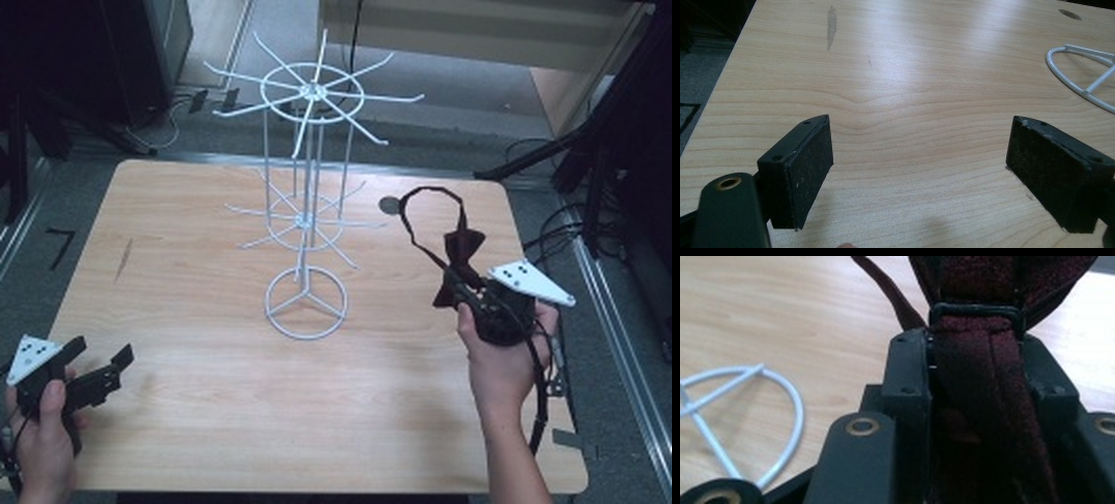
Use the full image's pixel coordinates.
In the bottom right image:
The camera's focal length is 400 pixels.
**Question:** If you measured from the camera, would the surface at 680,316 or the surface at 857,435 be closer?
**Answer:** the surface at 857,435

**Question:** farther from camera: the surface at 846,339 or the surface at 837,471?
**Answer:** the surface at 846,339

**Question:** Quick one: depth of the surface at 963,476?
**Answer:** roughly 3.3 in

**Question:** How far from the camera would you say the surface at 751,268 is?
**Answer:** roughly 18.6 in

